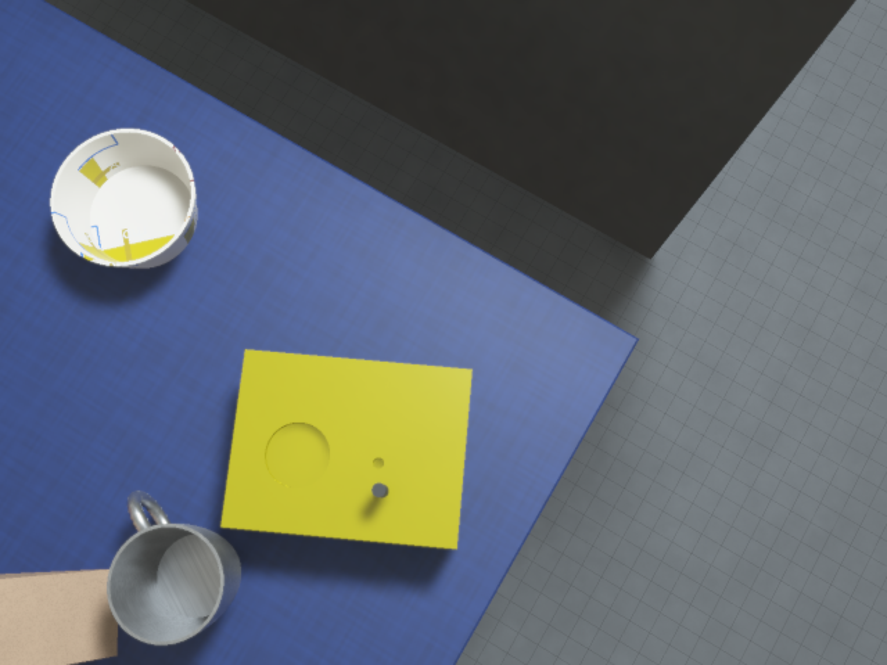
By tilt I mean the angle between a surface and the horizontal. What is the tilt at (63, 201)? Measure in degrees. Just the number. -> 78
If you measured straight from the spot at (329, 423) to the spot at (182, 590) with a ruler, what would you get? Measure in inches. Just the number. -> 7
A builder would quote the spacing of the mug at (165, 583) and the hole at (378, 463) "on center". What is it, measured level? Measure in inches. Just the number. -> 7
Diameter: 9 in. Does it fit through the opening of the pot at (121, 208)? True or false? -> False
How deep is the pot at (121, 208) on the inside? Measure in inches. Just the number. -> 2
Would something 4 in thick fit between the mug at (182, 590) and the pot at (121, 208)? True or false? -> True
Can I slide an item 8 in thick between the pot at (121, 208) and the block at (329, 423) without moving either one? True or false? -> False
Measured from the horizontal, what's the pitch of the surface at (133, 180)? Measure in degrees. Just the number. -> 0
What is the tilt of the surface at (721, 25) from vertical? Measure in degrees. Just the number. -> 0
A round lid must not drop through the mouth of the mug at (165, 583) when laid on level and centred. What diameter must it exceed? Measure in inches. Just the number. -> 3
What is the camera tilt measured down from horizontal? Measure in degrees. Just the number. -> 79
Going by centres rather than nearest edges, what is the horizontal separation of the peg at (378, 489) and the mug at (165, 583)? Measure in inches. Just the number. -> 6
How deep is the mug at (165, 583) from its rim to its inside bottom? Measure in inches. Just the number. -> 3
